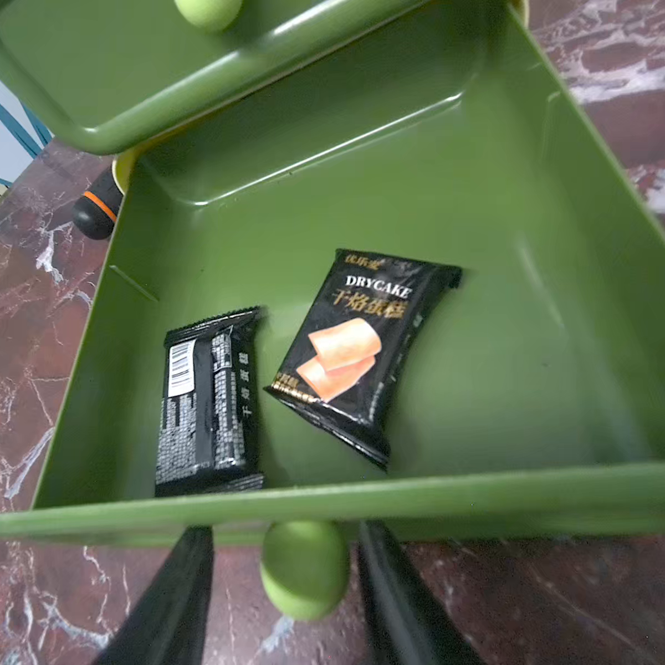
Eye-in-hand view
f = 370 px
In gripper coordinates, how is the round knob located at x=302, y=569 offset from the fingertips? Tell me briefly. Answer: 0.004 metres right, 0.004 metres down and 0.005 metres back to get there.
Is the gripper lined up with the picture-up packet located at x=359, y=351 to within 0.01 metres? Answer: No.
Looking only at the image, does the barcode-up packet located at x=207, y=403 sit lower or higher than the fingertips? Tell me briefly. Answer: In the image, the barcode-up packet located at x=207, y=403 appears higher than the fingertips.
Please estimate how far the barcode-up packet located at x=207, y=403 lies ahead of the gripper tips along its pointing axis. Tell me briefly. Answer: Looks like 0.067 metres.
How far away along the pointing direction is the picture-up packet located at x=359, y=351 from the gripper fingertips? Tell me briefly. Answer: 0.060 metres in the pointing direction.
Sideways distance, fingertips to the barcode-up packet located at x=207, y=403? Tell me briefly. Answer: I'd say 0.034 metres left.
